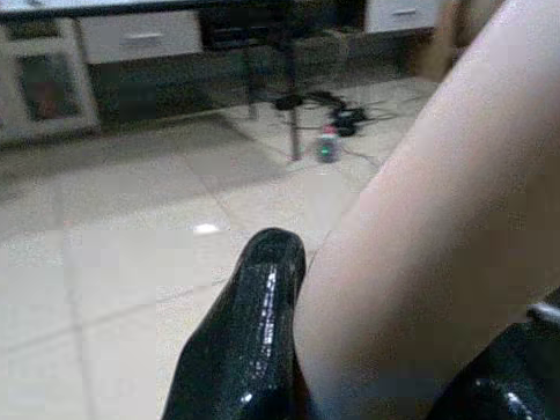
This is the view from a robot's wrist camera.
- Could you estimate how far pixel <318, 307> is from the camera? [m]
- Roughly 0.061 m.
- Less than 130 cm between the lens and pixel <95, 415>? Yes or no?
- Yes.
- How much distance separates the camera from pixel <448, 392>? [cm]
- Roughly 5.9 cm.
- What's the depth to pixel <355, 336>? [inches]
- Roughly 2.3 in.
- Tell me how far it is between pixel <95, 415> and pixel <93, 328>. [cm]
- Roughly 24.4 cm.
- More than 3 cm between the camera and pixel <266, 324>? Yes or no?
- Yes.
